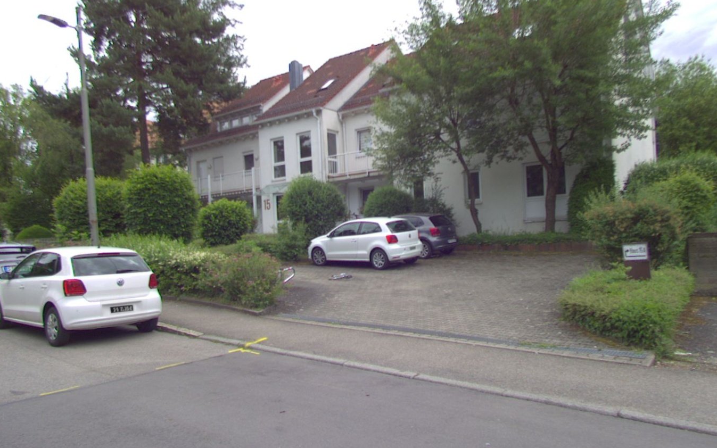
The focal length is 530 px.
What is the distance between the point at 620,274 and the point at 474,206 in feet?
39.4

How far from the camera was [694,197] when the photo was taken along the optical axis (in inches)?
411

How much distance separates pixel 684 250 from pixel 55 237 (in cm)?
863

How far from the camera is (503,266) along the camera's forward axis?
28.6 feet

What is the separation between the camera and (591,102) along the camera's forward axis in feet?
60.1

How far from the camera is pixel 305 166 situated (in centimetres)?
1898

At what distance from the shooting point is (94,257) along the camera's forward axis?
7643 mm

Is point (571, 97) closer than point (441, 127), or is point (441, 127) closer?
point (571, 97)

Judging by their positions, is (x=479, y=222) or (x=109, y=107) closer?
(x=479, y=222)

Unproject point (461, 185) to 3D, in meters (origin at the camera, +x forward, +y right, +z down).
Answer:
(21.09, 4.02, -1.46)

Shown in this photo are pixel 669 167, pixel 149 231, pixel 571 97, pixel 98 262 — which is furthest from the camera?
pixel 571 97

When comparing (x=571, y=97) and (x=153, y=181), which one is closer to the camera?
(x=153, y=181)

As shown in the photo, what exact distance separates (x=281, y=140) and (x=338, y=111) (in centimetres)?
399

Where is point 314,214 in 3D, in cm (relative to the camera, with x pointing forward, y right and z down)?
(1702, -143, -30)

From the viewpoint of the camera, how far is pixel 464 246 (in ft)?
38.1

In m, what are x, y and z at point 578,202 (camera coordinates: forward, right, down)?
(16.92, 6.82, -0.64)

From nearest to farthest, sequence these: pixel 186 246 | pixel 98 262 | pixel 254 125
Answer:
pixel 98 262 → pixel 186 246 → pixel 254 125

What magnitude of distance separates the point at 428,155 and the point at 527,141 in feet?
12.7

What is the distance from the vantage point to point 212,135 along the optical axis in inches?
1249

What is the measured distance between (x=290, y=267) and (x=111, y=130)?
24.7 meters

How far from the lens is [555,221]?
16013 mm

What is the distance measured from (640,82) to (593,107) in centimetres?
147

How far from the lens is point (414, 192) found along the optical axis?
1573 cm
